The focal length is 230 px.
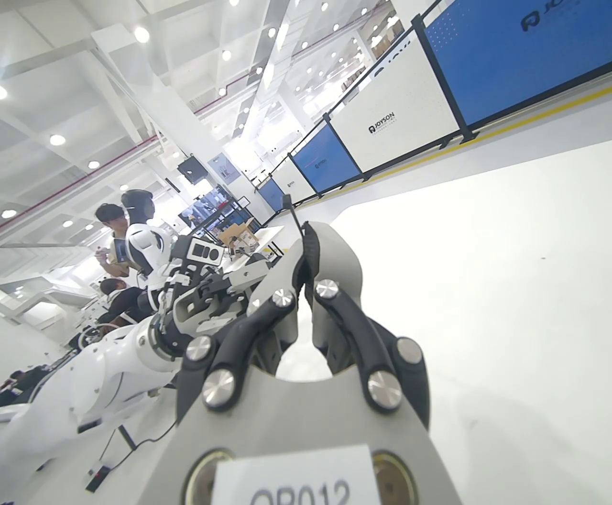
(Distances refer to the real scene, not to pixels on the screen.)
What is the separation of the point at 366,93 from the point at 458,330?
2636mm

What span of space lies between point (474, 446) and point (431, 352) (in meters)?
0.077

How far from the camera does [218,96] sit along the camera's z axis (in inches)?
237.17

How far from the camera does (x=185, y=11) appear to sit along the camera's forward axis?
4095 mm

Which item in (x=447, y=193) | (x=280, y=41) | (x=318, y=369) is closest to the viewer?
(x=318, y=369)

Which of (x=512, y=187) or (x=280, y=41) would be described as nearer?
(x=512, y=187)

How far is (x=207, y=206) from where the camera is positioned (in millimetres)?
4418

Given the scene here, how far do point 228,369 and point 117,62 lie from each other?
18.990 feet

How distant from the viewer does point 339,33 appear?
5817mm

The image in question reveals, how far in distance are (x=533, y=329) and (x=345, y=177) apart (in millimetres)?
3167

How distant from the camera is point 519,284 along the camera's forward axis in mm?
219

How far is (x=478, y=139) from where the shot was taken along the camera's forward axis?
182.8 centimetres

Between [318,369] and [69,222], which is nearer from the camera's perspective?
[318,369]

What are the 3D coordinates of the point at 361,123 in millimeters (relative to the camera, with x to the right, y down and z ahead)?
(604, -1358, 2471)

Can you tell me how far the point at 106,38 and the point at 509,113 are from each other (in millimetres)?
5765

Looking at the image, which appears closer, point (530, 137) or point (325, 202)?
point (530, 137)

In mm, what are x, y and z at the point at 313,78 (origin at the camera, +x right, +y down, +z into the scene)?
(146, -4556, 6005)

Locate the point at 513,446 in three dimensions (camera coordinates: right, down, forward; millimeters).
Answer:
(138, 139, 143)

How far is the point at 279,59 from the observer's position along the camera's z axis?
5.548m

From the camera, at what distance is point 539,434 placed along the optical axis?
141 millimetres

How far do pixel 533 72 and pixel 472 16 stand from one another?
587mm

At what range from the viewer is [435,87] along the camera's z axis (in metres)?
1.892

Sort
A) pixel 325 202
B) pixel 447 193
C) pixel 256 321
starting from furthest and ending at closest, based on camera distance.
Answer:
pixel 325 202 → pixel 447 193 → pixel 256 321
